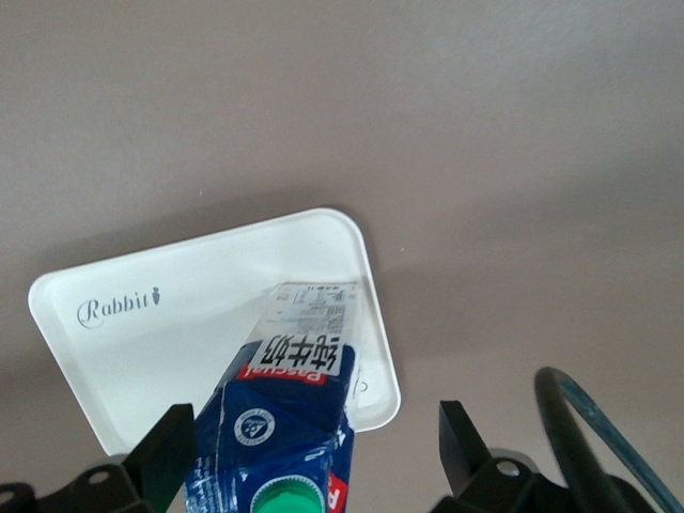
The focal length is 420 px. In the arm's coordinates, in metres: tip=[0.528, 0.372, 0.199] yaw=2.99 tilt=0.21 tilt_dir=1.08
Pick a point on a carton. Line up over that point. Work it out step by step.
Carton: at (284, 429)
Spot straight below the gripper: (317, 408)
Offset right in the picture ≈ -0.010 m
Offset up in the picture ≈ 0.004 m
Picture right, in the arm's axes = (cos(yaw), sin(yaw)) = (cos(2.99), sin(2.99)) = (-0.989, 0.151)
Picture up, in the arm's axes = (-sin(yaw), cos(yaw)) = (-0.151, -0.989)
Move = offset right × picture right + offset up × picture up = -0.010 × (-0.989, 0.151) + 0.004 × (-0.151, -0.989) = (0.009, -0.005) m
Target = tip + move = (0.528, 0.372) + (0.009, -0.005) = (0.537, 0.367) m
Distance to move = √(0.009² + (-0.005)²) = 0.010 m
Lined up before the move (within 0.02 m)? 0.010 < 0.02, so yes
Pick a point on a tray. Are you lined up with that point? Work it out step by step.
Tray: at (160, 289)
Spot straight below the gripper: (317, 408)
Offset right in the picture ≈ -0.162 m
Offset up in the picture ≈ -0.028 m, after correcting for the viewing angle (in raw pixels, the point is above the landing spot)
Picture right, in the arm's axes = (cos(yaw), sin(yaw)) = (cos(2.99), sin(2.99)) = (-0.989, 0.151)
Picture up, in the arm's axes = (-sin(yaw), cos(yaw)) = (-0.151, -0.989)
Move = offset right × picture right + offset up × picture up = -0.162 × (-0.989, 0.151) + (-0.028) × (-0.151, -0.989) = (0.164, 0.003) m
Target = tip + move = (0.528, 0.372) + (0.164, 0.003) = (0.692, 0.375) m
Distance to move = √(0.164² + 0.003²) = 0.164 m
Lined up (within 0.02 m)? 0.164 ≥ 0.02, so no
